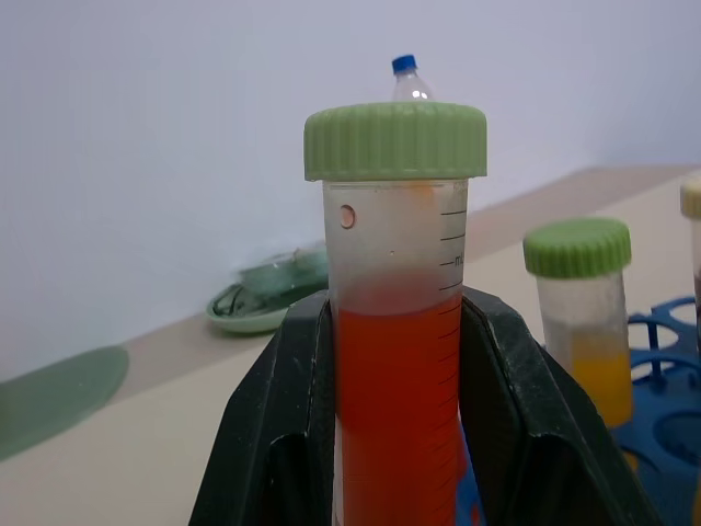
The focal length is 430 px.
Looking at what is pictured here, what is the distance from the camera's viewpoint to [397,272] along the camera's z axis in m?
0.077

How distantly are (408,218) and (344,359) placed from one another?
3.1cm

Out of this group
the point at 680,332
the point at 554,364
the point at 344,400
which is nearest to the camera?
the point at 554,364

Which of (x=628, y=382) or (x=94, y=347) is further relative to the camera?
(x=94, y=347)

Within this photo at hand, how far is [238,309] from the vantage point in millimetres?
524

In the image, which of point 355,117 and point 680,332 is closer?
point 355,117

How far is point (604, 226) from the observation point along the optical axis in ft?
0.483

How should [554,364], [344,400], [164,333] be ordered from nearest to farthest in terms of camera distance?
[554,364] → [344,400] → [164,333]

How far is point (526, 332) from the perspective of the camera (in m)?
0.074

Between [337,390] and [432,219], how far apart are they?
4.1cm

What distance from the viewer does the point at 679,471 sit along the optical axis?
0.131 meters

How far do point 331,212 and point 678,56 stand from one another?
105.3cm

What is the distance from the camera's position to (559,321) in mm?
153

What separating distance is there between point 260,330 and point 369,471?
40.1 cm

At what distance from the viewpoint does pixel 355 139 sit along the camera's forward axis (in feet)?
0.235

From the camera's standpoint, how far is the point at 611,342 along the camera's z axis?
0.151 meters

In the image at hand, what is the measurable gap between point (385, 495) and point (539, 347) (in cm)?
4.6

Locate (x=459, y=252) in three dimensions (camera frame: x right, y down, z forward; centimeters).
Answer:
(2.0, -0.2, 8.2)

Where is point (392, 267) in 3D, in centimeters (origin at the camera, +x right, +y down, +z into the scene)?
(0.7, 0.1, 7.7)

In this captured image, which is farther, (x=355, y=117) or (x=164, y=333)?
(x=164, y=333)

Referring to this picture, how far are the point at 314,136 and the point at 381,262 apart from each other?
25 millimetres

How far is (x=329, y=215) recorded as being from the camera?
8.3 centimetres

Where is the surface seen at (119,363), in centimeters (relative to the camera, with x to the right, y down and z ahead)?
(-27.4, 11.7, 50.4)
